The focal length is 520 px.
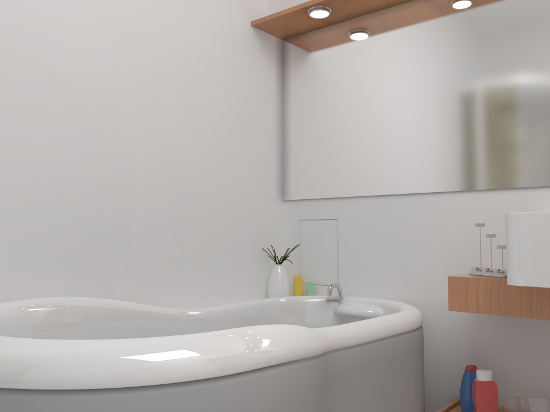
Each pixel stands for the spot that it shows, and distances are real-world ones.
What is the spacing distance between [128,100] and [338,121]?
1.05 metres

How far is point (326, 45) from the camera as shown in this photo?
2688mm

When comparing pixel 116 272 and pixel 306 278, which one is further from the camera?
pixel 306 278

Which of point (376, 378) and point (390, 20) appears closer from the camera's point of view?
point (376, 378)

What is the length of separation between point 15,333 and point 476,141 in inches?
72.5

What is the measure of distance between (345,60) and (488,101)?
756mm

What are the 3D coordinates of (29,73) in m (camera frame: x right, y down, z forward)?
(-0.84, -0.45, 1.78)

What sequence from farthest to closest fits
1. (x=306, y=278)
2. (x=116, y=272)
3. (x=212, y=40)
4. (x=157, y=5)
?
(x=306, y=278) > (x=212, y=40) > (x=157, y=5) > (x=116, y=272)

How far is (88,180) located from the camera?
194 centimetres

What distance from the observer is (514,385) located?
206cm

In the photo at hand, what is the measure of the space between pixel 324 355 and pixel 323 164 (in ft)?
4.39

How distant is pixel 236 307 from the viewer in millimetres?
2174

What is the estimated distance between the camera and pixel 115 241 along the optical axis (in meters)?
2.02

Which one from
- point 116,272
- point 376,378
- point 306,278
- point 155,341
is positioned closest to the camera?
point 155,341

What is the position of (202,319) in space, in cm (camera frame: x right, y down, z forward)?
(-28, 43, 200)

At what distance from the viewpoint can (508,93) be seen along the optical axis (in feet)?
6.92

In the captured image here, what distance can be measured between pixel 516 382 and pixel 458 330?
28 centimetres

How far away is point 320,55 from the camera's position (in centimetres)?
271

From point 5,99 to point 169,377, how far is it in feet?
3.99

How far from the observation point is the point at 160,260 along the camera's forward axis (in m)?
2.18

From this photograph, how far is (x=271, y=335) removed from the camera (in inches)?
45.8

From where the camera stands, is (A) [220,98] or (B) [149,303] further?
(A) [220,98]

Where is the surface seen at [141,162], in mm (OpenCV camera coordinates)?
(-542, -175, 2124)
